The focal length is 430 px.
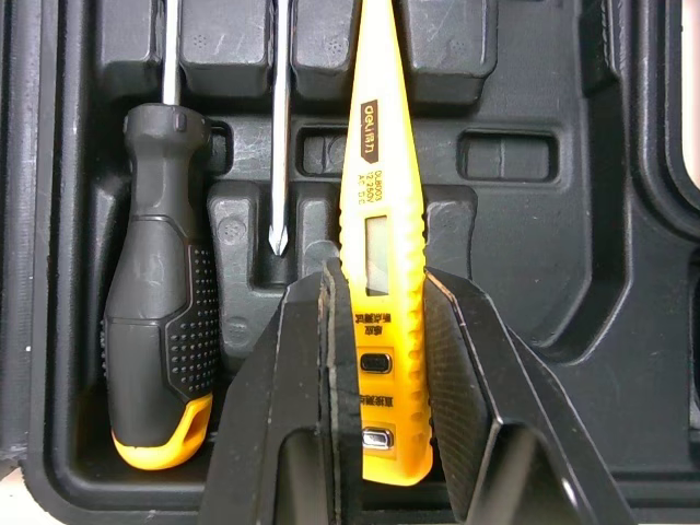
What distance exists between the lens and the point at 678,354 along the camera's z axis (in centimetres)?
11.1

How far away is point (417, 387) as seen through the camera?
8.7cm

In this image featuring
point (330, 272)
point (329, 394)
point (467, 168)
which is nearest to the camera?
point (329, 394)

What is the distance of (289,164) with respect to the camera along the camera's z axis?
115 mm

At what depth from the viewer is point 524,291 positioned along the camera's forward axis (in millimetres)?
118

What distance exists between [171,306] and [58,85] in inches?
2.25

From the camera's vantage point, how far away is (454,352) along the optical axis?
6.9cm

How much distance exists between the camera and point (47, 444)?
0.096 m

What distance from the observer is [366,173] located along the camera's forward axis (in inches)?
3.77

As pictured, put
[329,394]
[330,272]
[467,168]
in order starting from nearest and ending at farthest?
[329,394], [330,272], [467,168]

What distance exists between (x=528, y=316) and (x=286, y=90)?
8.9 cm

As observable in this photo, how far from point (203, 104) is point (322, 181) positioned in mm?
38

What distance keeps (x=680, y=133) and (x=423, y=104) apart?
6.1cm

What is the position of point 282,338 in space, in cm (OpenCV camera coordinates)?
(-1.1, 1.2, 6.9)

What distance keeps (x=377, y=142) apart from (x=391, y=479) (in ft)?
0.235

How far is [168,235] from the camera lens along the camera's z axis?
101 mm

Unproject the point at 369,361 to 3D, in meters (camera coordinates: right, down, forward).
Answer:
(0.004, 0.021, 0.090)

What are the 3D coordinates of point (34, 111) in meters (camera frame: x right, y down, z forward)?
(-0.072, -0.034, 0.097)

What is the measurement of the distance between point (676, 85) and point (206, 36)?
0.372 ft

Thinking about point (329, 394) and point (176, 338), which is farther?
point (176, 338)

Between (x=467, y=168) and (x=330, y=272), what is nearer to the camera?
(x=330, y=272)

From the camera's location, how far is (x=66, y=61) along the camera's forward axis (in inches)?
3.88

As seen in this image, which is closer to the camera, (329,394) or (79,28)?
(329,394)
